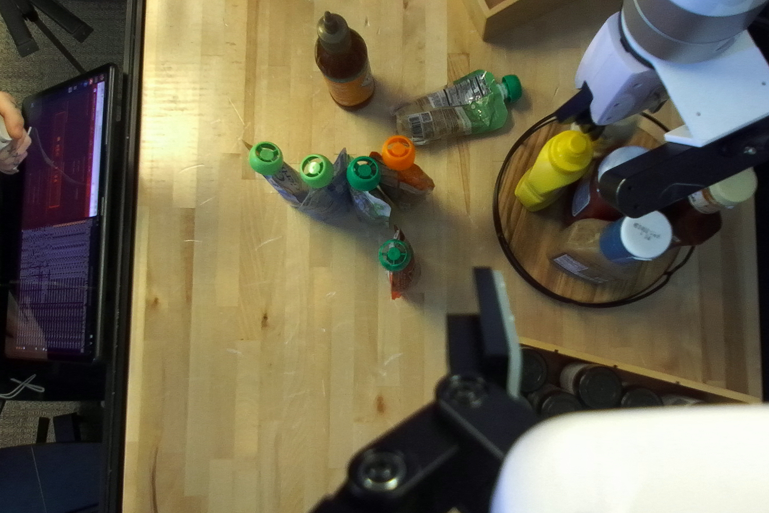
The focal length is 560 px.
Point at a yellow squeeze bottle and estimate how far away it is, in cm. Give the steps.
Location: (564, 158)
Endpoints: (538, 153), (568, 184)
Span in pixels = sqrt((568 - 538)^2 + (184 - 153)^2) = 43 px
Actual span ≈ 4.2 cm
Distance = focal length * actual span / span in pixels = 560 * 4.2 / 43 = 54.7 cm
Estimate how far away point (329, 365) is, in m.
0.672
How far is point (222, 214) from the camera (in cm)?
68.5
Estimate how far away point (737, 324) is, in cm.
68.0
